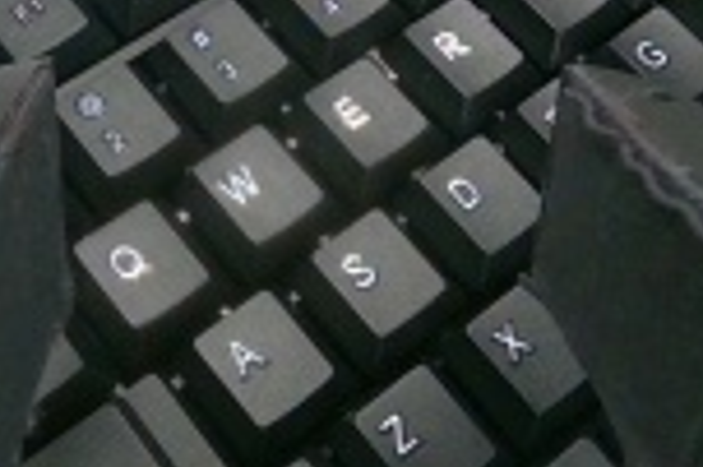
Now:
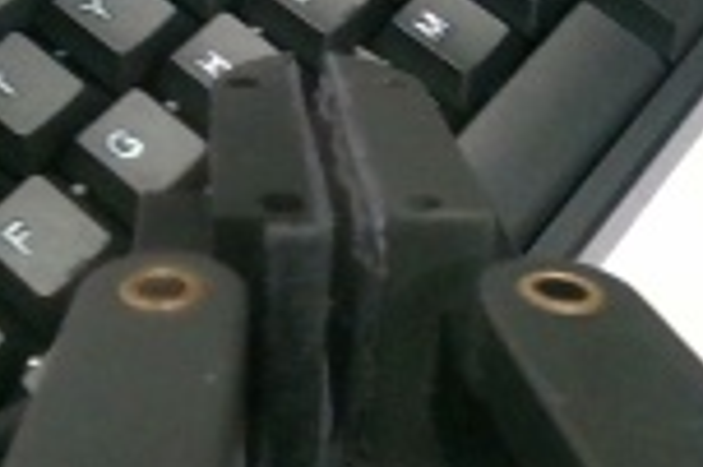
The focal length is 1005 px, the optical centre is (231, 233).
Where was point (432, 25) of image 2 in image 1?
out of view
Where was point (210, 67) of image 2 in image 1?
out of view
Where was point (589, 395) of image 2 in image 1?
on the gripper
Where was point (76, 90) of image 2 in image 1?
out of view
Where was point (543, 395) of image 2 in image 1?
on the gripper
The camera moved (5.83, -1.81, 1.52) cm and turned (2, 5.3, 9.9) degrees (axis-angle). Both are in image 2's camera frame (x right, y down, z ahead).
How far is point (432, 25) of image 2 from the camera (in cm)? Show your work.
Same point in image 1: out of view, so can't triangulate
Depth by eye: about 15.3 cm
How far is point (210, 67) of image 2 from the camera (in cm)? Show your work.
Same point in image 1: out of view, so can't triangulate
Depth by eye: about 14.6 cm
